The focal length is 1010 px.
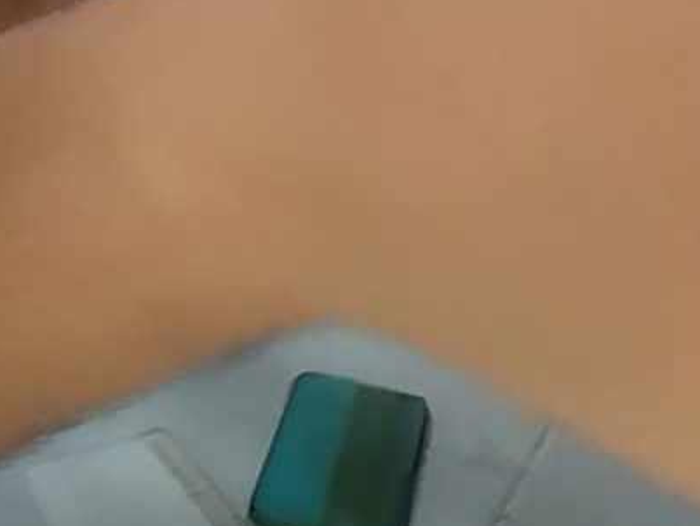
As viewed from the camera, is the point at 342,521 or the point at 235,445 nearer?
the point at 342,521

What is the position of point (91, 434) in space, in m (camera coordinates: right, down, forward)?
(-0.130, 0.086, 0.501)

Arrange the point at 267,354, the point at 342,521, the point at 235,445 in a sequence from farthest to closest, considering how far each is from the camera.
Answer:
the point at 267,354 > the point at 235,445 > the point at 342,521

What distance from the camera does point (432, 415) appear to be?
1.876ft

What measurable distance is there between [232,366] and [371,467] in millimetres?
114

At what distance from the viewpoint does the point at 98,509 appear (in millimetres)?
481

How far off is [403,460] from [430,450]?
2.1cm

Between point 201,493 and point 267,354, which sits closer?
point 201,493

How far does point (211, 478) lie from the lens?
0.502 meters

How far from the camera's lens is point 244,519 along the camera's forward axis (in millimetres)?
481

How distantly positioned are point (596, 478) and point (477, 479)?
6.3cm

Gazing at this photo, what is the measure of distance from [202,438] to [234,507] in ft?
0.179

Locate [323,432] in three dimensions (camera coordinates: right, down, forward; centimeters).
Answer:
(-1.4, 9.1, 53.9)

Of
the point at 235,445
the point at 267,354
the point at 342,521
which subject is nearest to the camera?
the point at 342,521

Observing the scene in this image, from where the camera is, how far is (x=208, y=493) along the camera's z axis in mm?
491

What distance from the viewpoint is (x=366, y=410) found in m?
0.561

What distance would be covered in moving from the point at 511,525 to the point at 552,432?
3.14 inches

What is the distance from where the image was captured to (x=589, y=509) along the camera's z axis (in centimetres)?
51.7

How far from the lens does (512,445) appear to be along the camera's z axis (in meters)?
0.563

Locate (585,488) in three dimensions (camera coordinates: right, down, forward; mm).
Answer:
(123, 118, 531)

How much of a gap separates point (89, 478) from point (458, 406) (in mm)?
213

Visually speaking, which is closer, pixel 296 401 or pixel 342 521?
pixel 342 521

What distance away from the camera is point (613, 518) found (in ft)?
1.680
